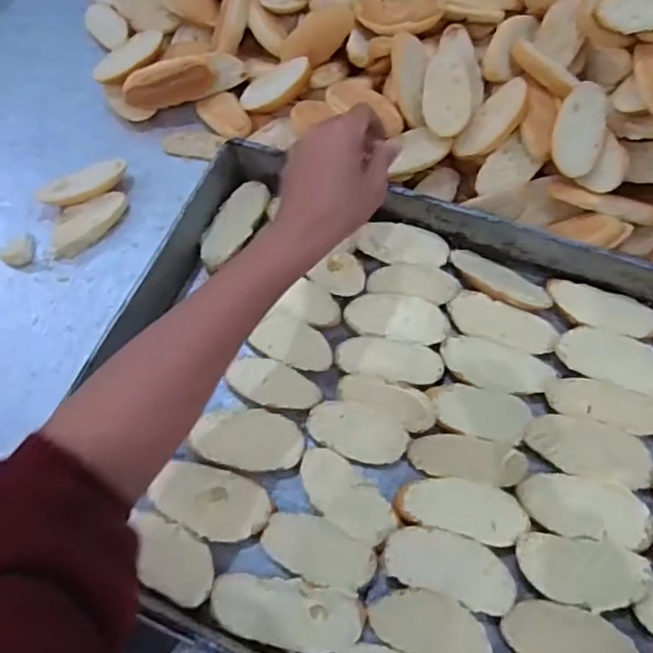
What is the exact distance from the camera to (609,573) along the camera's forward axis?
43.7cm

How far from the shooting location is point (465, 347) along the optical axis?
1.659ft

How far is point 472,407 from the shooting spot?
19.14 inches

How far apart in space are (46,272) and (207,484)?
10.38 inches

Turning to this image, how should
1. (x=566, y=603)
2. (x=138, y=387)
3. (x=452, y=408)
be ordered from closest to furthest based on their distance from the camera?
(x=138, y=387), (x=566, y=603), (x=452, y=408)

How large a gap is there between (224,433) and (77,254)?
23.8 centimetres

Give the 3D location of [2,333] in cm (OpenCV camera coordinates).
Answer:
(-29.6, 0.3, 53.9)

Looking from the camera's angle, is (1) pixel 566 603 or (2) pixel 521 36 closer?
(1) pixel 566 603

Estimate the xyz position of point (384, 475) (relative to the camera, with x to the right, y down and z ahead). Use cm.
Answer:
(4.6, 11.4, 48.3)

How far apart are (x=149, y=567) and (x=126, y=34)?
1.864 ft

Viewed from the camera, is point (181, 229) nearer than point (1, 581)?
No

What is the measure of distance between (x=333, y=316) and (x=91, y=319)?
22.6 centimetres

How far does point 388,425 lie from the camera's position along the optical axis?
48.1 cm

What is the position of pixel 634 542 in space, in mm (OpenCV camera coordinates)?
(221, 150, 445)

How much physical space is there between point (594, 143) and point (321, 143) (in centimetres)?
24.8

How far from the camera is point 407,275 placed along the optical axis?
0.521 meters

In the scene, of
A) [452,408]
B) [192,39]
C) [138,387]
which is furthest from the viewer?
[192,39]

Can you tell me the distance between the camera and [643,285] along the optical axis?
485mm

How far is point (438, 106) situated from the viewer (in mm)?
512

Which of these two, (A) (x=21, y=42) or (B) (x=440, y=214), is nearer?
(B) (x=440, y=214)

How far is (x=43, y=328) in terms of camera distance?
53.9 centimetres

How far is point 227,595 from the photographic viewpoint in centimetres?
43.8

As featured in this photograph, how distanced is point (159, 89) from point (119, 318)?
0.275 m
